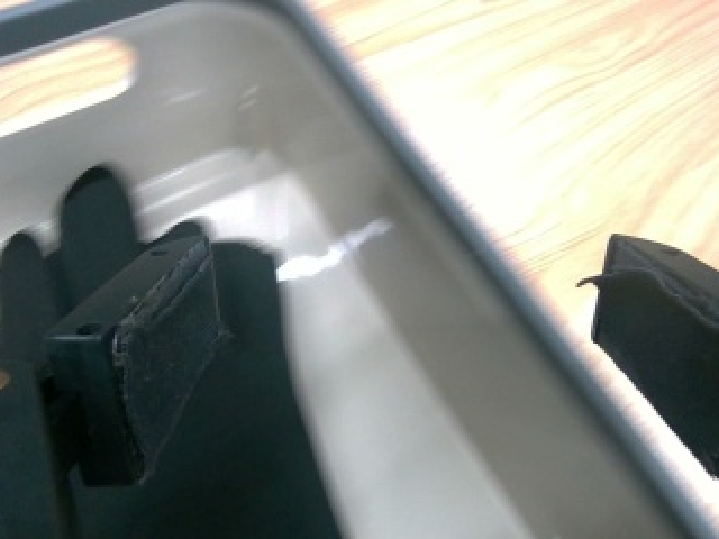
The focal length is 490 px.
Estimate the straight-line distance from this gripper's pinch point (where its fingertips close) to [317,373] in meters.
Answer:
0.107

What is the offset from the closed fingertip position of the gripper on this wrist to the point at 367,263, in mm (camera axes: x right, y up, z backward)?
(-10, 9, -108)

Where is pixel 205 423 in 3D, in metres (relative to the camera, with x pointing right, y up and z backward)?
(-0.059, -0.060, -0.189)

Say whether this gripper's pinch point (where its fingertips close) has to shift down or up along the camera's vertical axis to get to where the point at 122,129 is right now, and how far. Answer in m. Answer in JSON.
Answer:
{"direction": "up", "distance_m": 0.067}

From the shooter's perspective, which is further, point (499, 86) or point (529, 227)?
point (499, 86)

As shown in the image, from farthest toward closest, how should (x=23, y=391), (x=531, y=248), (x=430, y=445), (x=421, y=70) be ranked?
(x=421, y=70) → (x=531, y=248) → (x=430, y=445) → (x=23, y=391)

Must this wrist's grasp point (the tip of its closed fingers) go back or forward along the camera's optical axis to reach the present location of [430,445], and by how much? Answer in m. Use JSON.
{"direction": "forward", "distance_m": 0.088}

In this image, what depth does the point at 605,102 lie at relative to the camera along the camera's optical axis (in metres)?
0.280

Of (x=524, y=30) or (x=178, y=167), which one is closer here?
(x=178, y=167)

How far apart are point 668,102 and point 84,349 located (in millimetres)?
333

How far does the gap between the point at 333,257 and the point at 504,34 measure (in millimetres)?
186

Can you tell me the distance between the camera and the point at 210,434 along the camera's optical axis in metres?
0.188

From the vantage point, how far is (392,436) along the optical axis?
0.657 feet

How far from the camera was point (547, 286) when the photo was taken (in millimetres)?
224

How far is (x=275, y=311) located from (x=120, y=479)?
142mm

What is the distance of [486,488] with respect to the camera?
19.6 cm

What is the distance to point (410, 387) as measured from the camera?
0.209 meters

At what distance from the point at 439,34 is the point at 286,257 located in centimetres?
17.1

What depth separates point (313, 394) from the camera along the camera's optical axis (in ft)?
0.670

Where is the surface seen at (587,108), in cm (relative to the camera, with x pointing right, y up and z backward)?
(13.2, 9.3, -27.6)

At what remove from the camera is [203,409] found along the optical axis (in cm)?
19.1

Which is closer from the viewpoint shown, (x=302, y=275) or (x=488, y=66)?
(x=302, y=275)

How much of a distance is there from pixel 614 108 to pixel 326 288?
201 millimetres

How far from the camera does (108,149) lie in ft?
0.695

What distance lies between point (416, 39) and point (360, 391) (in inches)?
8.16

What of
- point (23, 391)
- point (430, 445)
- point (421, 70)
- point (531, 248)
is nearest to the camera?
point (23, 391)

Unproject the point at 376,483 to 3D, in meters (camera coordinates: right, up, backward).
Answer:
(0.007, -0.086, -0.193)
